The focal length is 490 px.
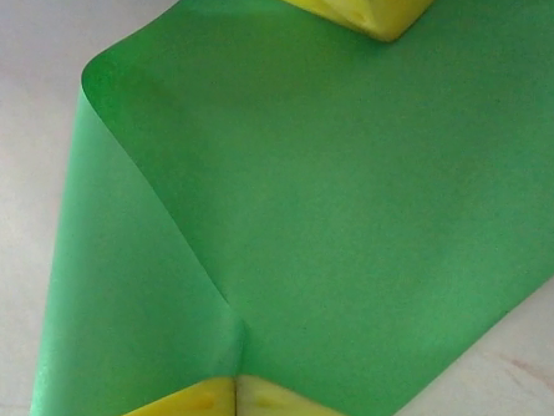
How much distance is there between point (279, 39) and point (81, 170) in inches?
2.20

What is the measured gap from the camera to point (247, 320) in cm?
10.0

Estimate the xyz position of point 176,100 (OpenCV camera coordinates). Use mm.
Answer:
(-24, -25, 114)

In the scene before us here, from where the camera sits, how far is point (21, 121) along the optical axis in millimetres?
122

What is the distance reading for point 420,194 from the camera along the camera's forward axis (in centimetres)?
10.0

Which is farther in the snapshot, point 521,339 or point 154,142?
point 154,142

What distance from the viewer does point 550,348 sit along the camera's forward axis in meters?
0.090

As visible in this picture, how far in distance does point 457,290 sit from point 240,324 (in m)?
0.042

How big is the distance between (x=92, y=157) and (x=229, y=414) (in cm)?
7.1

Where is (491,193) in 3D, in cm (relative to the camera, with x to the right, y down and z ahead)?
(4.1, -0.3, 9.7)

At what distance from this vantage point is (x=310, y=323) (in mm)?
97

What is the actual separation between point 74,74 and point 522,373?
0.119 m

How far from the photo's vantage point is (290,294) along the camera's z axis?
0.099m

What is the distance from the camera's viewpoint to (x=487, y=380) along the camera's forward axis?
0.296 ft

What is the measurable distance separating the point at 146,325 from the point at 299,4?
78 mm

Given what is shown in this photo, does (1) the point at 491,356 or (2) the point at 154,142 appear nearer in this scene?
(1) the point at 491,356

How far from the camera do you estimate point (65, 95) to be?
0.396 feet

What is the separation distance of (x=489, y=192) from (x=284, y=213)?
4.0 cm

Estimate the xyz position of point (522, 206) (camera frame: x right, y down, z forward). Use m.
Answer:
(0.046, 0.000, 0.096)

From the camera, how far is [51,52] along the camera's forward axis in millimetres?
125
